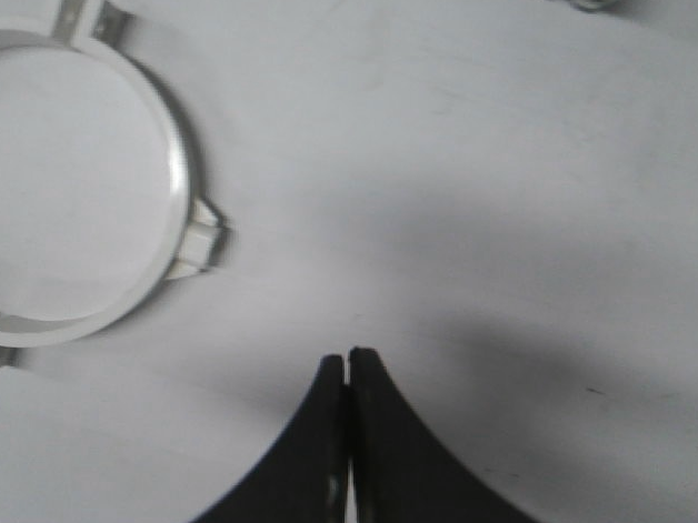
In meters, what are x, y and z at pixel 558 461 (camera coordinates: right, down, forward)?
(0.090, 0.086, 0.242)

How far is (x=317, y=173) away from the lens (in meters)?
0.225

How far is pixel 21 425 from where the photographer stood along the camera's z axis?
234 millimetres

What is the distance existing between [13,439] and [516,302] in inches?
8.67

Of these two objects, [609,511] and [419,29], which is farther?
[609,511]

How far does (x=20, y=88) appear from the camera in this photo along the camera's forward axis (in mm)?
219

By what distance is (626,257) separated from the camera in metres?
0.234

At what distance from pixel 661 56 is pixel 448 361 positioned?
15.3 cm

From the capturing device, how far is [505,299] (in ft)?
0.767

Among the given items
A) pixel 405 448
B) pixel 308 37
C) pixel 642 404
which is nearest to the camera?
pixel 405 448

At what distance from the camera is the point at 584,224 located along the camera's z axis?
0.232 m

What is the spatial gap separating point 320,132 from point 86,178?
0.098 metres

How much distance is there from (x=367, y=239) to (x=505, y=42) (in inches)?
3.83

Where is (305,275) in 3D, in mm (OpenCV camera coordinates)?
(-18, 6, 229)

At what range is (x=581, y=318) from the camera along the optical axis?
9.28 inches

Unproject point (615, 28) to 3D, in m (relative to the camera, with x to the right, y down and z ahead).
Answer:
(0.108, -0.095, 0.223)

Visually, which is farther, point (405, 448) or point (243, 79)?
point (243, 79)

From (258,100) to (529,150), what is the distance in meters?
0.113

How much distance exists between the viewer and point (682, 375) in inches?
9.44

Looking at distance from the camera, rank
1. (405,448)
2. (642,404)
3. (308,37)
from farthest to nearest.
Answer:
1. (642,404)
2. (308,37)
3. (405,448)

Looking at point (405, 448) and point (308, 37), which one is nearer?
point (405, 448)

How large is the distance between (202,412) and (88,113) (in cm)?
13.2

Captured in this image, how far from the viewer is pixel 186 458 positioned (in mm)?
236
